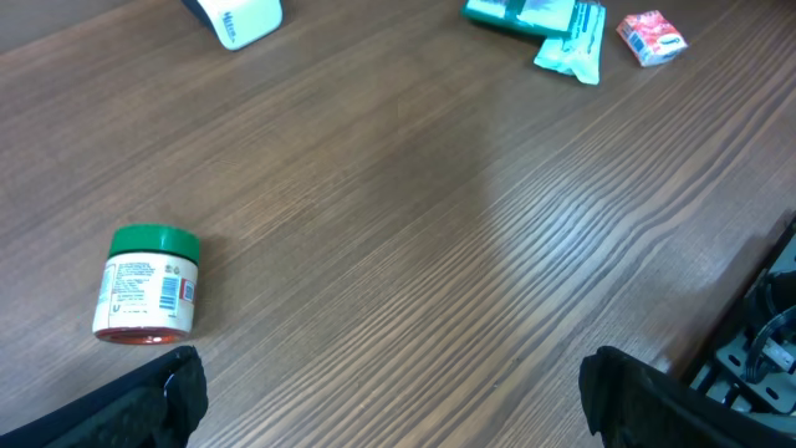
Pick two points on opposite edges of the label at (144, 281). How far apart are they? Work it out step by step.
Actual size ~ 5.5 cm
Opposite edges: (144, 253), (144, 326)
Apparent size = 326 - 253 = 73 px
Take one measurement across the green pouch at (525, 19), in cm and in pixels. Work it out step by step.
Actual size ~ 12.4 cm
Opposite edges: (472, 19), (572, 19)
Apparent size = 572 - 472 = 100 px
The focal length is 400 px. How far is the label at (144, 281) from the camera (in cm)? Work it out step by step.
Depth = focal length * actual size / apparent size = 400 * 5.5 / 73 = 30.1 cm
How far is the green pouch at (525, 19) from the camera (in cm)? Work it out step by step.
Depth = focal length * actual size / apparent size = 400 * 12.4 / 100 = 49.6 cm
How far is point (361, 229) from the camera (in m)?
0.400
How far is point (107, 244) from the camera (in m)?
0.374
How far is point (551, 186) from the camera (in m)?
0.441
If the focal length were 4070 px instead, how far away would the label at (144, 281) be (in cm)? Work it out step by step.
Depth = focal length * actual size / apparent size = 4070 * 5.5 / 73 = 306.6 cm
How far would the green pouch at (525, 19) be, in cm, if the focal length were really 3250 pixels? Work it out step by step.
Depth = focal length * actual size / apparent size = 3250 * 12.4 / 100 = 403.0 cm
